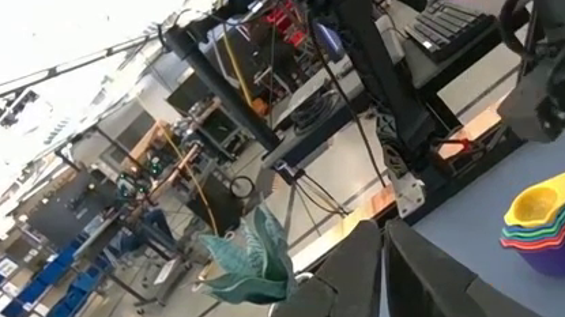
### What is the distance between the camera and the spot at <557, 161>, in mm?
Approximately 538 millimeters.

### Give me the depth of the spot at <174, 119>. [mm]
Approximately 4979 millimeters.

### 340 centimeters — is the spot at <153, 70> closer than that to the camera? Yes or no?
No.

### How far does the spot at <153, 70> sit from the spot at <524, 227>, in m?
Approximately 4.882 meters.

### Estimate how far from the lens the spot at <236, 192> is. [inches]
Approximately 193.1 inches.

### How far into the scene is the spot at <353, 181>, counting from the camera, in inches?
Approximately 122.3 inches.

